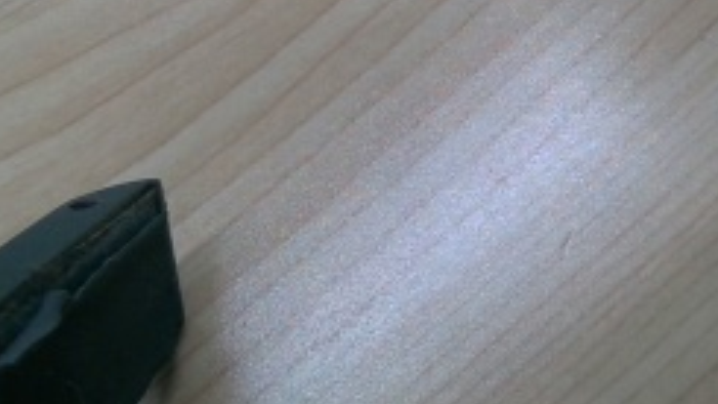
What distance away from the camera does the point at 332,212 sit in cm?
10.5

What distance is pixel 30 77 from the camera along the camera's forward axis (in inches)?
4.80

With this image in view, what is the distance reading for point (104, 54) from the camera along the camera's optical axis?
123 mm

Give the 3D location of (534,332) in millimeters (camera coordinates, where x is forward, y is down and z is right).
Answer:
(93, 20, 27)

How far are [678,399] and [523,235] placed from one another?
0.110 feet

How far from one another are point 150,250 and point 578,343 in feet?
0.200

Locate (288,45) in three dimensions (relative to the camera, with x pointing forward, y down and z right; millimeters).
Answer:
(119, -28, -12)

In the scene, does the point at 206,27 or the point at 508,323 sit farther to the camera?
the point at 206,27

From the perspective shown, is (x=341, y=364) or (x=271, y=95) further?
(x=271, y=95)

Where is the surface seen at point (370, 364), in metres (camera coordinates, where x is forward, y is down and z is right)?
(0.094, 0.024, 0.002)

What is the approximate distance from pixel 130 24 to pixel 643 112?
0.311ft

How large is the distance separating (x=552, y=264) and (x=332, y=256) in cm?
3.5

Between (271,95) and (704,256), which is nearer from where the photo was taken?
(704,256)

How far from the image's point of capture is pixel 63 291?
0.067 meters

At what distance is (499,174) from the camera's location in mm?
104

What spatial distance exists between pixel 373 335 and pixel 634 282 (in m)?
0.041

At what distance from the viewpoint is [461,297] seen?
97 mm

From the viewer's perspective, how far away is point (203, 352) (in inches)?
3.87

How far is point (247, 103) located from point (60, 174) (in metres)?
0.033

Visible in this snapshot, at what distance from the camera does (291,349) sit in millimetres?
97

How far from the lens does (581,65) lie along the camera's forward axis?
0.111 meters
